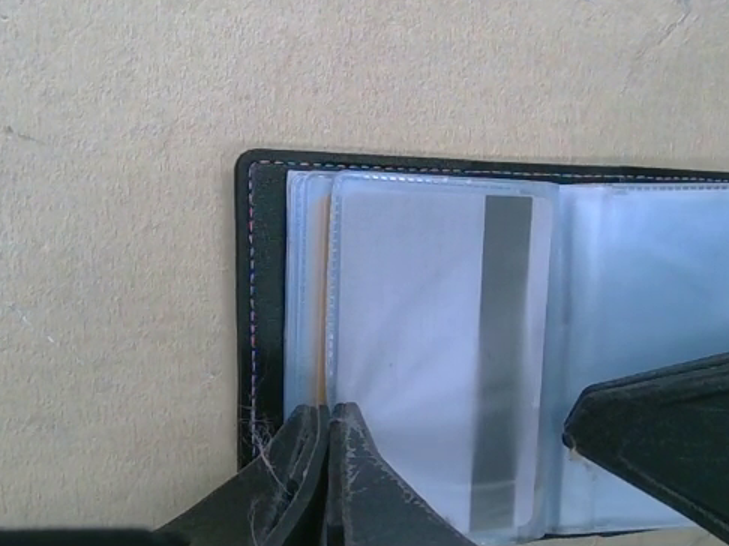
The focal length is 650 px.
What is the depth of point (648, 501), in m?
0.175
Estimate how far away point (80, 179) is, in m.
0.141
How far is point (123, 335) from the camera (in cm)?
14.6
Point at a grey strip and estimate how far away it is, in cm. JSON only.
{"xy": [506, 228], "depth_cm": 15.7}
